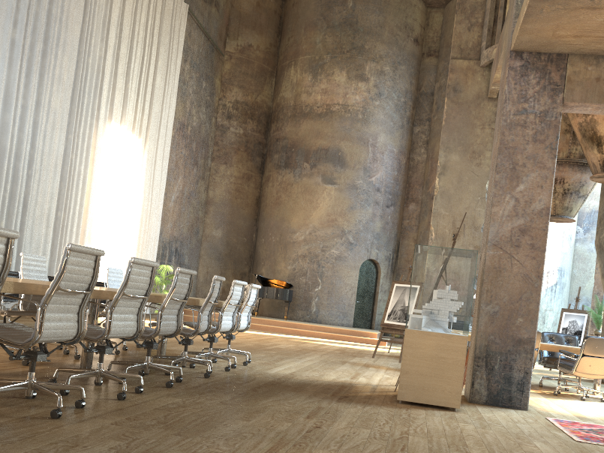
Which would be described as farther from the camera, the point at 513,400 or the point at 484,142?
the point at 484,142

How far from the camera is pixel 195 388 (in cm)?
557

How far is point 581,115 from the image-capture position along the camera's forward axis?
37.9 feet

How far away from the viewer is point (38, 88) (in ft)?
40.2

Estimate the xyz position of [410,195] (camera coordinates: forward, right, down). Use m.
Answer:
(22.83, 3.70, -1.05)

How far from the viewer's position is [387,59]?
22.1 metres

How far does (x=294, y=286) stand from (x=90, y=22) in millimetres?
10329

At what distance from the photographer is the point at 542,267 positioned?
704 cm

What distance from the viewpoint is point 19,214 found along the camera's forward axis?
11.8 metres

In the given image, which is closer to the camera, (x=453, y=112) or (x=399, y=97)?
(x=453, y=112)

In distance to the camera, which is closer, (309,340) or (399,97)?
(309,340)

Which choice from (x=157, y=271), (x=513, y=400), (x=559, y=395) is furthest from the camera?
(x=157, y=271)

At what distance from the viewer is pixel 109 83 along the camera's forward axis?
1479cm

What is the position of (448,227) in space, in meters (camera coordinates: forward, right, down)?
(14.14, 3.12, 0.03)

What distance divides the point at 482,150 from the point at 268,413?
10.7m

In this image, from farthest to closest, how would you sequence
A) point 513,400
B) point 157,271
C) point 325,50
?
point 325,50 > point 157,271 > point 513,400

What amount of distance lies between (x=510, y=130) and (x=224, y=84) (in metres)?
16.6

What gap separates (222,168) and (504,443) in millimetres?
18647

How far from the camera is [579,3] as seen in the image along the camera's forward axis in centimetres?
624

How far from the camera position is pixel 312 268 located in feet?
69.1

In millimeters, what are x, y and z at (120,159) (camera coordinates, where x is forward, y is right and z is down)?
(15416, -4185, -1532)

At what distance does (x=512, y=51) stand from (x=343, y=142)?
14129 millimetres

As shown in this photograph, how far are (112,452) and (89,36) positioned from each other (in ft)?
40.5
